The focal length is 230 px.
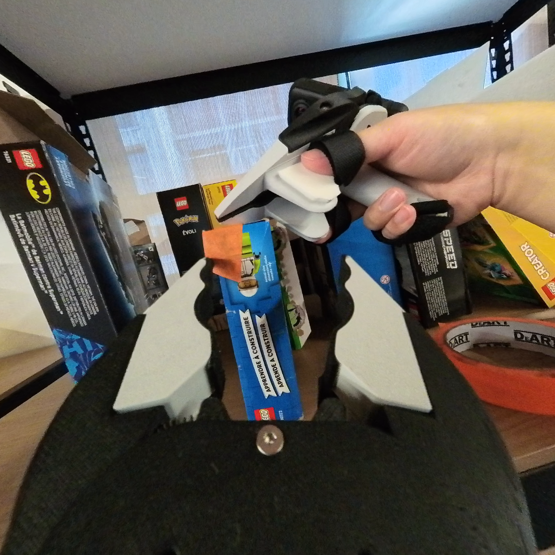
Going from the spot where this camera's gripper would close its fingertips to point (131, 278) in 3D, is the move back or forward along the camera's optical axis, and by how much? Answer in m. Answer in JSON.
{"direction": "forward", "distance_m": 0.145}

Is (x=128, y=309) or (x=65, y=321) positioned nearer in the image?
(x=65, y=321)

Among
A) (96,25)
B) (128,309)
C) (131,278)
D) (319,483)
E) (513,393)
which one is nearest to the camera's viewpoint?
(319,483)

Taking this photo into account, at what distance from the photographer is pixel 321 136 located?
0.152m

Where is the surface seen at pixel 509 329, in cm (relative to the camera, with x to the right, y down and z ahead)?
(20.6, 4.6, 20.6)

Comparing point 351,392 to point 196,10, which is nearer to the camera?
point 351,392

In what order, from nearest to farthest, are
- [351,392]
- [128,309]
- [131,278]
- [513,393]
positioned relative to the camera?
1. [351,392]
2. [513,393]
3. [128,309]
4. [131,278]

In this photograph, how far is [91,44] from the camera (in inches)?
18.27

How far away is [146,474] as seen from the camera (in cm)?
4.5

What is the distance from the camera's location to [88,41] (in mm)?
455

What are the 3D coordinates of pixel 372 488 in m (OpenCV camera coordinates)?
(0.018, 0.039, 0.043)

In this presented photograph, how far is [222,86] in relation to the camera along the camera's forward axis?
61.6cm

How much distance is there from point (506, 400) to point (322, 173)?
0.623ft

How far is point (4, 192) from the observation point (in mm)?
183

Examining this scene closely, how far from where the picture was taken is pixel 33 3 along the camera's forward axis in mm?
374

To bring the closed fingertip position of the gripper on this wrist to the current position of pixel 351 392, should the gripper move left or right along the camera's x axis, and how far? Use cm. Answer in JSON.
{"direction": "right", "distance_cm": 2.2}

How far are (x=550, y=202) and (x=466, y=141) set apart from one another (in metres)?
0.059

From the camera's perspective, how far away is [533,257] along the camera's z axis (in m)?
0.248

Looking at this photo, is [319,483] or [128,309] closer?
[319,483]

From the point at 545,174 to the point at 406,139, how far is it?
76mm

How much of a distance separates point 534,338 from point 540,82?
0.342 m

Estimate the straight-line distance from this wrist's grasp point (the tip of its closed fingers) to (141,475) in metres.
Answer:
0.123

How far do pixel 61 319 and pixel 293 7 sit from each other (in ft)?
2.288

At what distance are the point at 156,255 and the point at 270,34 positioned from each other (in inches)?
22.38

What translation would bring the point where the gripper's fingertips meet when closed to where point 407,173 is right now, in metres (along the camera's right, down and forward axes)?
(0.087, -0.054, 0.002)

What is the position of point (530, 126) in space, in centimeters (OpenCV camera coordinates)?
(13.5, -8.1, 12.5)

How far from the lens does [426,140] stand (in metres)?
0.136
